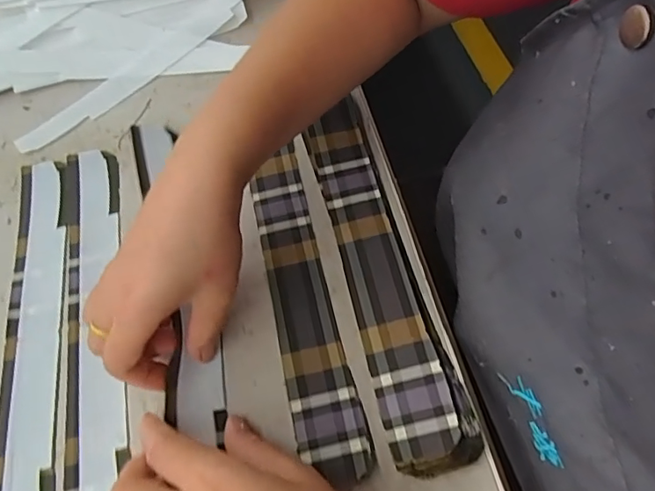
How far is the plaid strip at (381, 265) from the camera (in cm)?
31.3
